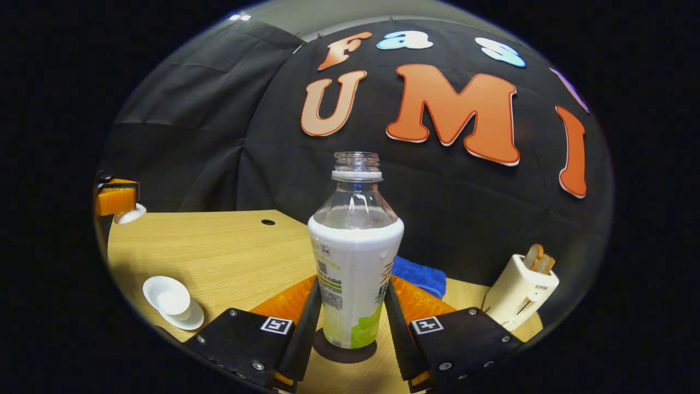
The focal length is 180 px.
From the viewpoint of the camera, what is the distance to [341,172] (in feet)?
0.312

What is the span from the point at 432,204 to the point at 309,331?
38.4 centimetres

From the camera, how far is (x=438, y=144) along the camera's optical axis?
34.9cm

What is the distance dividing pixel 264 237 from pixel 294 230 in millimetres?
118

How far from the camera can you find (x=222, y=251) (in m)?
0.312

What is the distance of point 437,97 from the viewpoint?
326 millimetres

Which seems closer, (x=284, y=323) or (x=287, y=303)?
(x=284, y=323)

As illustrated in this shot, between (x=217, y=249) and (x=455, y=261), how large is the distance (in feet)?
1.928

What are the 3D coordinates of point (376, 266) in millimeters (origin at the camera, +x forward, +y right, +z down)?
(86, 14, 39)

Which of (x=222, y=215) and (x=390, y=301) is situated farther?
(x=222, y=215)

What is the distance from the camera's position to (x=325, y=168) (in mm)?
535

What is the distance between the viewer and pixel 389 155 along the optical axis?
0.421 metres

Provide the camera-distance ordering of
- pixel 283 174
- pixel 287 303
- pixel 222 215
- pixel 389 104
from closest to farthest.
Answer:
pixel 287 303, pixel 389 104, pixel 222 215, pixel 283 174

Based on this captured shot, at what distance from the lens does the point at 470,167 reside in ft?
1.042

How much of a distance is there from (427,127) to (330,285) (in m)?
0.417

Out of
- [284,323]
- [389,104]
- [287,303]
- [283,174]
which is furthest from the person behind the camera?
[283,174]

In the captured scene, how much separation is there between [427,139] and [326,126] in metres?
0.325

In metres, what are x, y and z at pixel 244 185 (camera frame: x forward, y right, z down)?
(0.758, -0.534, -0.093)

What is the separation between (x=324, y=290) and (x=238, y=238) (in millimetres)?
416

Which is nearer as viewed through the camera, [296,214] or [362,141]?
[362,141]

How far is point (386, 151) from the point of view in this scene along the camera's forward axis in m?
0.422

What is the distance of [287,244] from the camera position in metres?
0.445

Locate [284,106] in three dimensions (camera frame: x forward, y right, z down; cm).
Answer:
(64.4, -30.2, -49.1)
